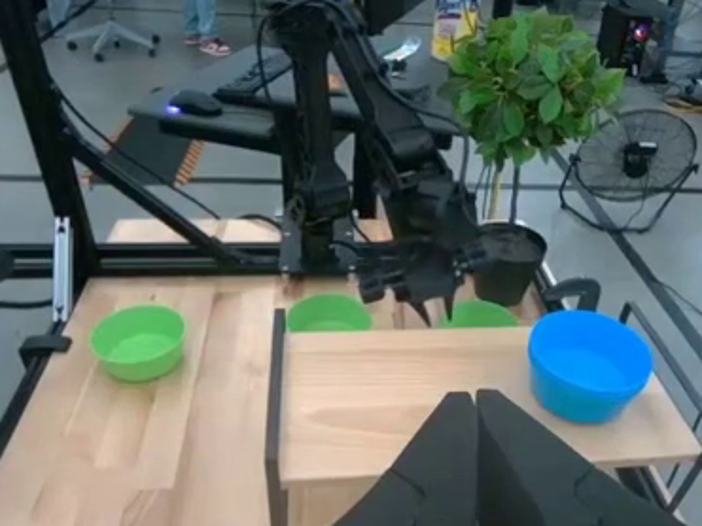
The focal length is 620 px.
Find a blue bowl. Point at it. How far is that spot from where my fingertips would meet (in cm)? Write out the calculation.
Where the fingertips would meet: at (476, 416), depth ≈ 10.9 cm
Blue bowl: at (591, 362), depth ≈ 62.6 cm
Forward = object depth − fingertip depth = 62.6 − 10.9 = 51.7 cm
Right of the fingertips ≈ 16.8 cm
Down from the fingertips ≈ 3.3 cm
Straight-line distance = √(forward² + right² + down²) = √(51.7² + 16.8² + 3.3²) = 54.5 cm
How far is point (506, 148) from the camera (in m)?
0.77
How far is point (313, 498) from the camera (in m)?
0.61
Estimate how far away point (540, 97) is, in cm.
72.2
